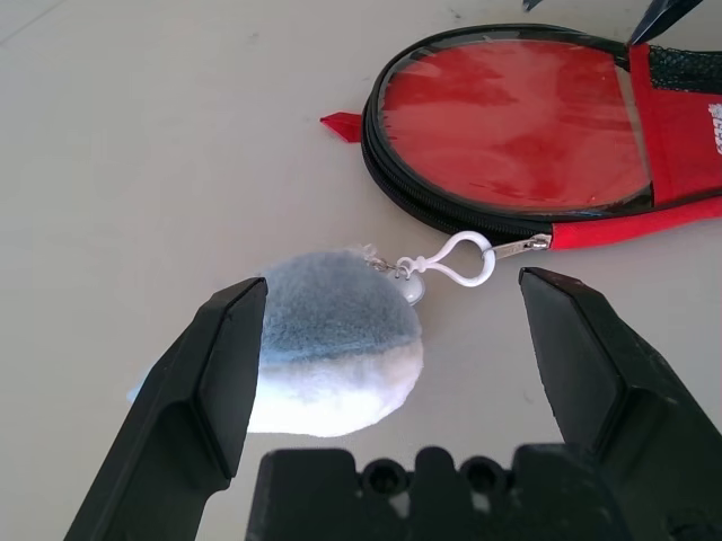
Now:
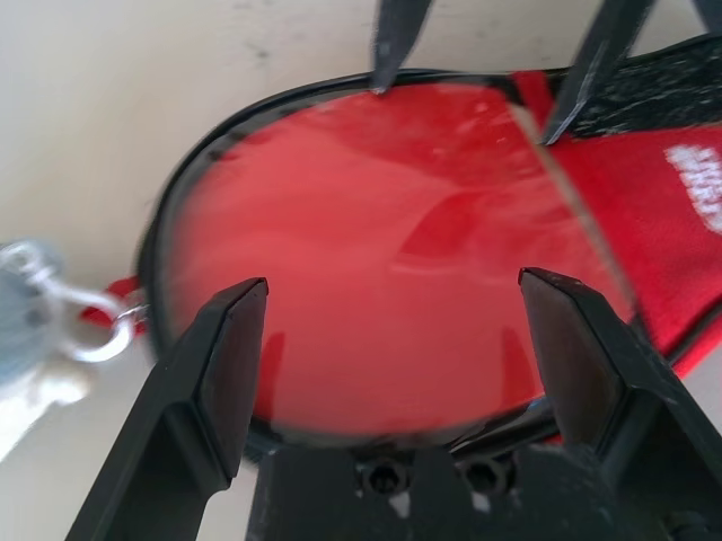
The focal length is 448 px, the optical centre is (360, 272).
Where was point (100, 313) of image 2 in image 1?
[335, 134]
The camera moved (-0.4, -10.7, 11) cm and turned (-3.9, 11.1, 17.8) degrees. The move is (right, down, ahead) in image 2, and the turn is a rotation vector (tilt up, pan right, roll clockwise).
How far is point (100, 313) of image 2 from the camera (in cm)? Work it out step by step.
In image 1: (335, 134)
Lens distortion: small
Without the rotation = (335, 134) rotated by (3.9, -11.1, -17.8) degrees = (196, 123)
Shift in y = 123 - 313 = -190 px
Pixels from centre = 123 - 272 = -149 px
Depth = (focal length · move down - pixels from centre · move ahead) / shift = (448 · (-10.7) - (-149) · 11) / (-190) = (-4793.6 - (-1639)) / (-190) = -3154.6 / (-190) = 16.6 cm
